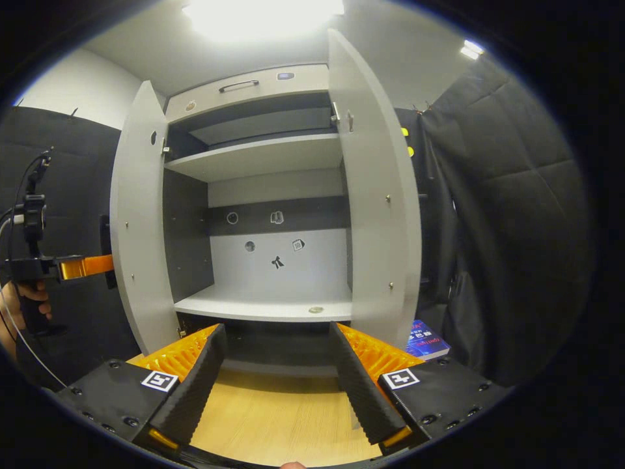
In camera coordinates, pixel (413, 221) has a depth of 157 mm.
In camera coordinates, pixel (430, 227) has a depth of 963 mm.
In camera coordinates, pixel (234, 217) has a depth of 736 mm.
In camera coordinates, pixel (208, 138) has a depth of 634 mm.
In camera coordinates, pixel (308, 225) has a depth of 729 mm.
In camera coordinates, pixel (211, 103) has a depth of 439 mm.
